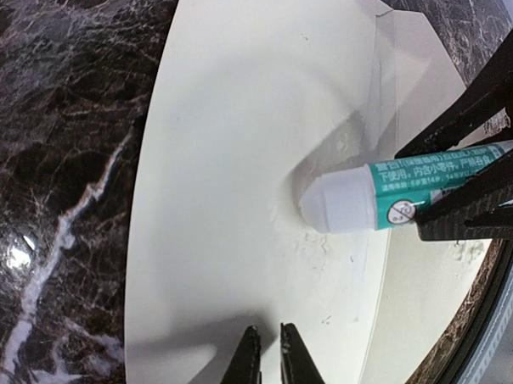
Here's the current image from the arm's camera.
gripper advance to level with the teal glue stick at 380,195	0.013m
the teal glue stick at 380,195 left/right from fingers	right: 0.033m
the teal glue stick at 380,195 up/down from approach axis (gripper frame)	up: 0.049m
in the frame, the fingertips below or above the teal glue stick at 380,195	below
